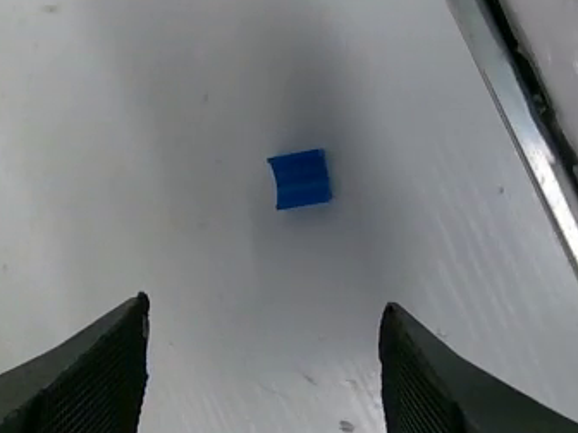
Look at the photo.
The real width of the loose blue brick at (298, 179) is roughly 1.6 cm.
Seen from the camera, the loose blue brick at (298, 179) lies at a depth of 20.2 cm.
